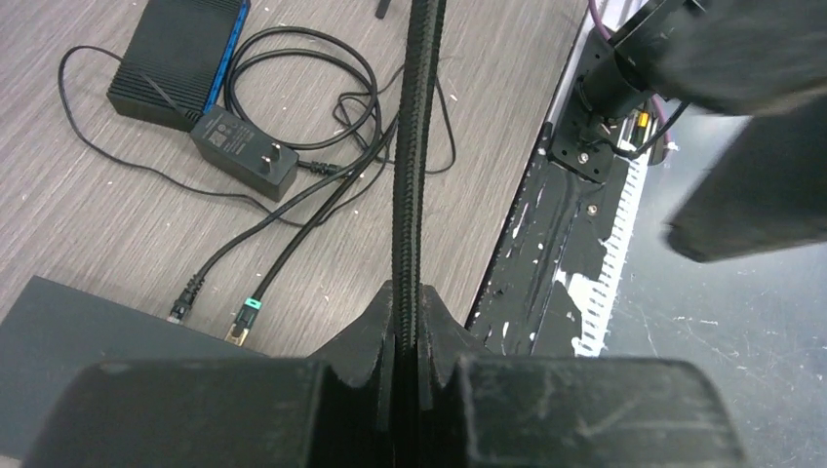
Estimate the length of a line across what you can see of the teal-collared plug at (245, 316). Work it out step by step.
Actual size ≈ 3.3 cm
Edges: (233, 342), (254, 299)
Apparent size = √((254 - 233)² + (342 - 299)²) = 48 px
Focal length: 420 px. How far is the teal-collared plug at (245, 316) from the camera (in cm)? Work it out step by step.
Depth = focal length · actual size / apparent size = 420 · 3.3 / 48 = 28.9 cm
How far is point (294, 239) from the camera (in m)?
0.332
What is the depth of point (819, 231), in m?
0.100
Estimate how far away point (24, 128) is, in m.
0.310
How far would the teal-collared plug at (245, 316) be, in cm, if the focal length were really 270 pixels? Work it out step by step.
Depth = focal length · actual size / apparent size = 270 · 3.3 / 48 = 18.6 cm
